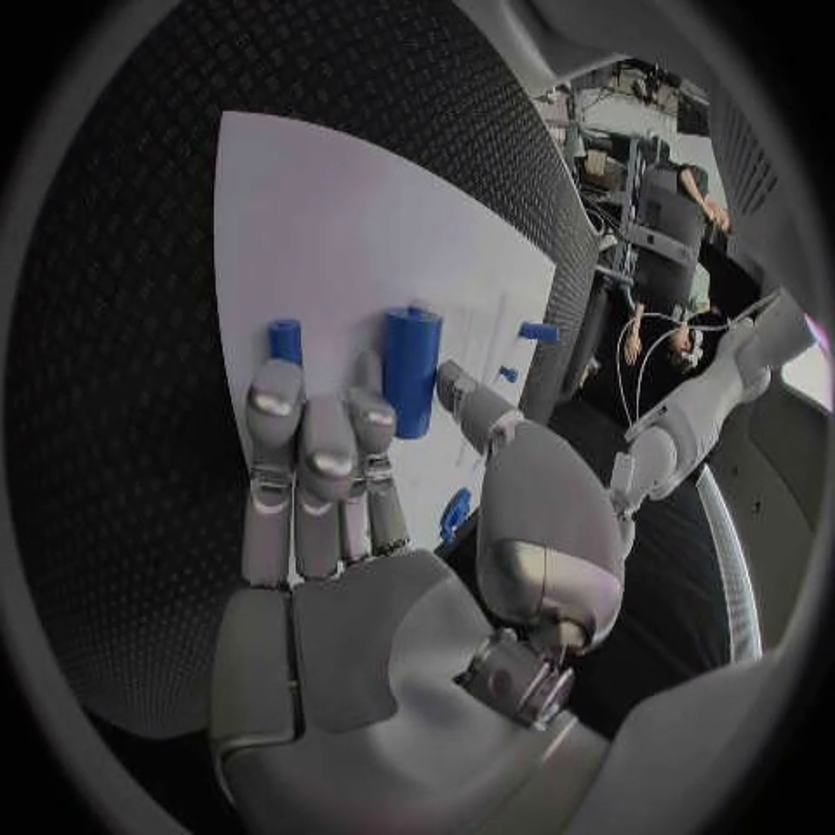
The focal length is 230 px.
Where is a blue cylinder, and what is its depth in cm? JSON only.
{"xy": [413, 334], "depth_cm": 11.5}
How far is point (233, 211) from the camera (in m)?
0.061
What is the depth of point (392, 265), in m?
0.122
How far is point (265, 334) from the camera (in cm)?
9.1
